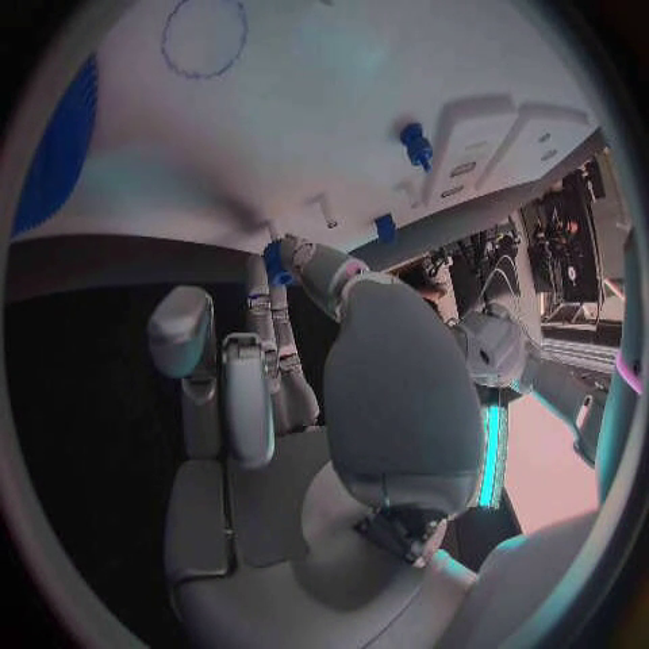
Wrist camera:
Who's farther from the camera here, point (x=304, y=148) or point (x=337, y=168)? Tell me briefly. Looking at point (x=304, y=148) and point (x=337, y=168), the one further back is point (x=337, y=168).
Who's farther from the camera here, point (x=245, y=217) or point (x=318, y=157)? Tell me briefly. Looking at point (x=245, y=217) and point (x=318, y=157), the one further back is point (x=245, y=217).
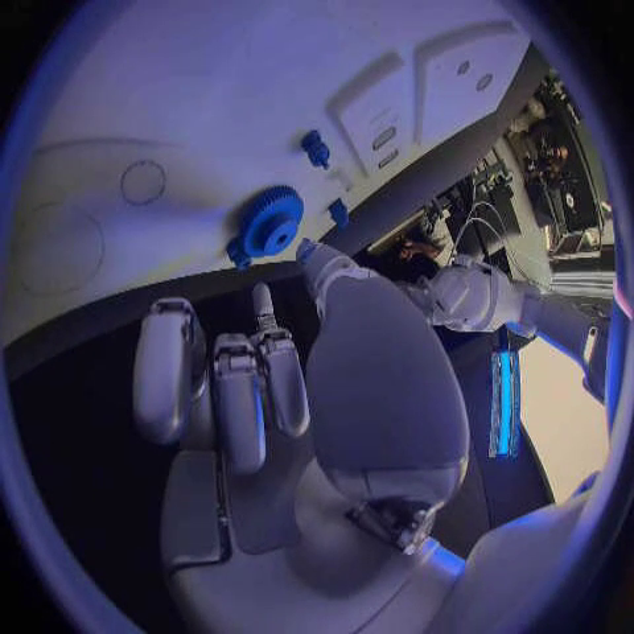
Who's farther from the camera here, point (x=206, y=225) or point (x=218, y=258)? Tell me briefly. Looking at point (x=206, y=225) and point (x=218, y=258), the one further back is point (x=218, y=258).
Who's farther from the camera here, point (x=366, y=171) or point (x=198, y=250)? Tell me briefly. Looking at point (x=366, y=171) and point (x=198, y=250), the one further back is point (x=366, y=171).
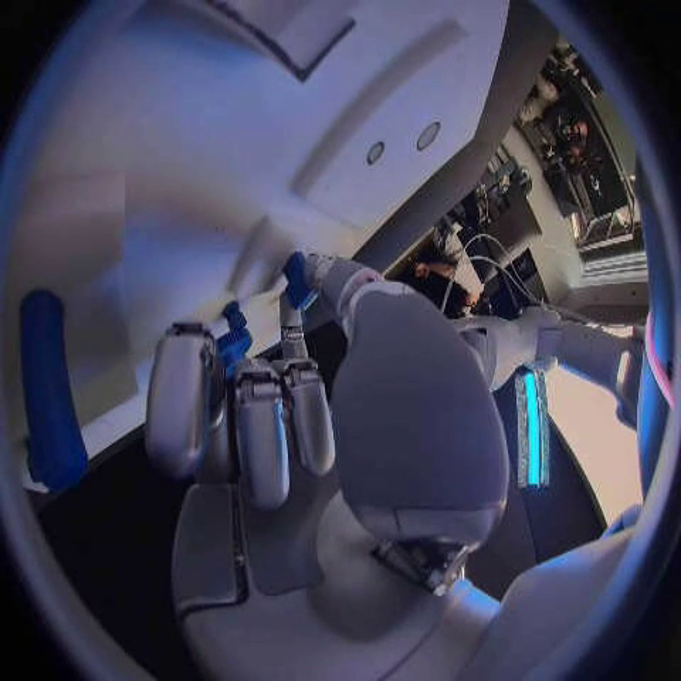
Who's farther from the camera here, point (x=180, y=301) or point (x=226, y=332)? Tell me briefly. Looking at point (x=180, y=301) and point (x=226, y=332), the one further back is point (x=226, y=332).
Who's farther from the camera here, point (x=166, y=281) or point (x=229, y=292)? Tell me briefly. Looking at point (x=166, y=281) and point (x=229, y=292), the one further back is point (x=229, y=292).
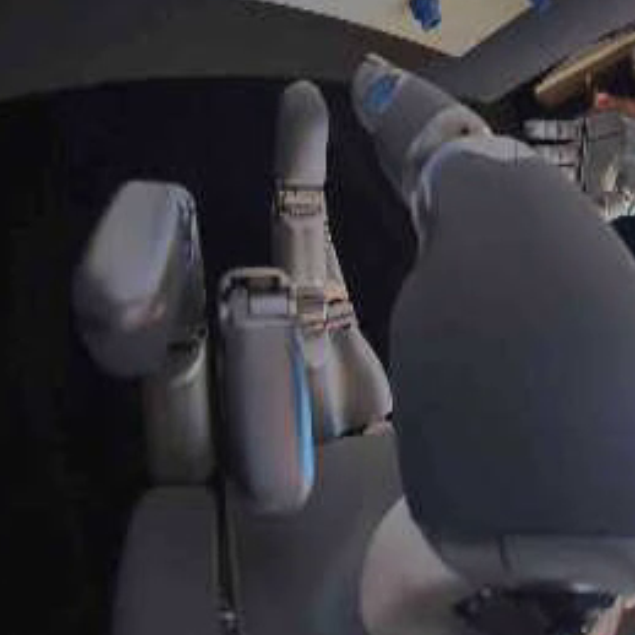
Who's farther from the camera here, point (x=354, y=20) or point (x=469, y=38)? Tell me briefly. Looking at point (x=354, y=20) and point (x=469, y=38), the one further back is point (x=469, y=38).
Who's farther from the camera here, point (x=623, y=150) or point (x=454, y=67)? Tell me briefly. Looking at point (x=623, y=150) and point (x=454, y=67), the one further back is point (x=454, y=67).
